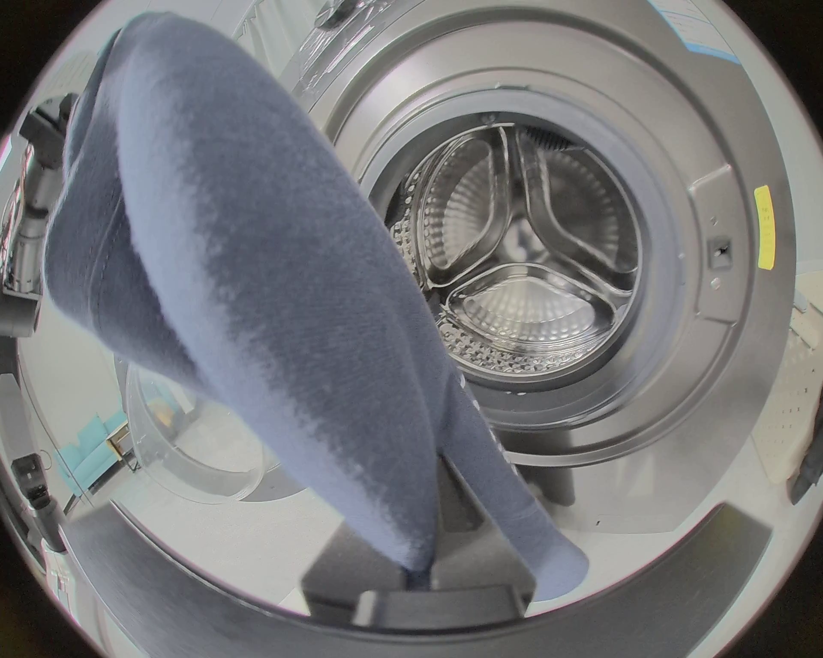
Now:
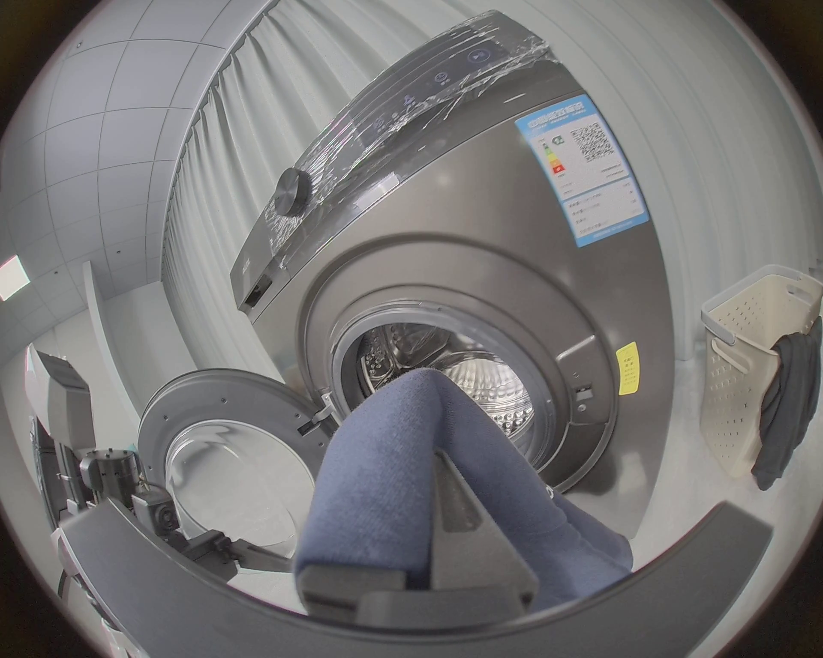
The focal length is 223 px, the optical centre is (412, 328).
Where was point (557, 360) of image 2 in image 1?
[691, 192]
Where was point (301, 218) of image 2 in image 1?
[341, 26]
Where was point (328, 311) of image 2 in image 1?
[358, 135]
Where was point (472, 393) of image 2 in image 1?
[514, 322]
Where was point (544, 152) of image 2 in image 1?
out of view
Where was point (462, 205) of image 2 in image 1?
out of view
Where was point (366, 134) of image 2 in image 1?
out of view
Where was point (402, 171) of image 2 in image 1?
out of view
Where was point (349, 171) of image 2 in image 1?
out of view
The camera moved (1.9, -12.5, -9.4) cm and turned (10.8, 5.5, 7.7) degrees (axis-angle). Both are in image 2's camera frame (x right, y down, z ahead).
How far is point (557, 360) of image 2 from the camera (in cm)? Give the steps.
Match in image 1: (691, 192)
Lens distortion: too large to triangulate
Depth by eye ≈ 18.9 cm
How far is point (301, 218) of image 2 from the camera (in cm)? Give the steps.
Match in image 1: (341, 26)
Lens distortion: too large to triangulate
Depth by eye ≈ 22.6 cm
